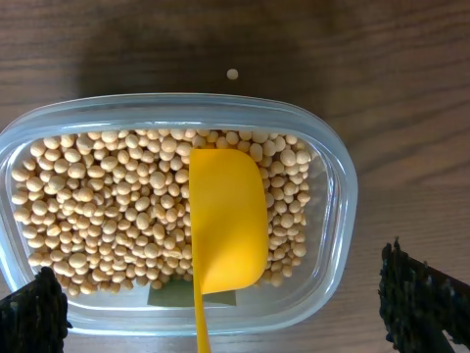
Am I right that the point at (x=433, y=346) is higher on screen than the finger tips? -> No.
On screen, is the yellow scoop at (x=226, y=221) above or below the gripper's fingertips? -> Above.
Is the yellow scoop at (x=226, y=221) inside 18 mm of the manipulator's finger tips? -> No.
